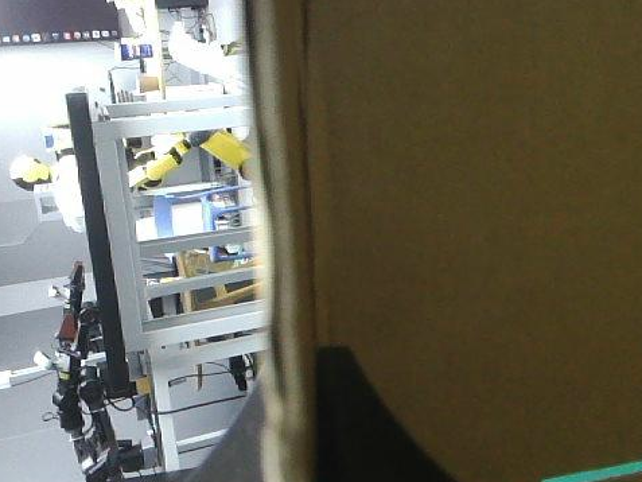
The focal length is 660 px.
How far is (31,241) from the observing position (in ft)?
18.204

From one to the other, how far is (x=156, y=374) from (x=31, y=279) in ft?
13.679

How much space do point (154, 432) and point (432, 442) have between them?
215.2 centimetres

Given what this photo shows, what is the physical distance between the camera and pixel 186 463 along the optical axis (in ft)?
7.501

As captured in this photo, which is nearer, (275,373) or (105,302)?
(275,373)

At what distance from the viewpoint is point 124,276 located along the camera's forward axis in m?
1.712

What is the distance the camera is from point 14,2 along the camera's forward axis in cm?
484.1

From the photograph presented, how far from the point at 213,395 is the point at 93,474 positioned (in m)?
0.916

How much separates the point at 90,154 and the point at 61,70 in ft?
13.079

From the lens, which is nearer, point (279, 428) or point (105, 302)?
point (279, 428)

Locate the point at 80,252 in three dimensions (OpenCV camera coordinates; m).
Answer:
(-2.080, 0.098, 5.717)

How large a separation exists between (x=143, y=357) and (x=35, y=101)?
389.1 centimetres

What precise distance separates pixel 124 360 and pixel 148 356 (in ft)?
0.659

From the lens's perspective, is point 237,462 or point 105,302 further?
point 105,302

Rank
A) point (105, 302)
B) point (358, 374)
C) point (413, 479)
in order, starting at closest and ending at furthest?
point (413, 479), point (358, 374), point (105, 302)

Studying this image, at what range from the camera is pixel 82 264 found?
2573 mm

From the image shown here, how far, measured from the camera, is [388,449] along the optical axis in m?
0.083

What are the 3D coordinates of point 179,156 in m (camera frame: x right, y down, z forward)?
(-0.721, -0.430, 3.366)

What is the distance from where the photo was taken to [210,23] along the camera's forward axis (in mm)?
5229

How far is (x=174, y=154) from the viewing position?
11.003ft

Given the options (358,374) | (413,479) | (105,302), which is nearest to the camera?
(413,479)

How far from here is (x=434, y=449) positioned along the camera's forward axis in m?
0.162

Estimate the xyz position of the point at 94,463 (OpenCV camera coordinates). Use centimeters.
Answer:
(-69.1, 68.1, 205.2)
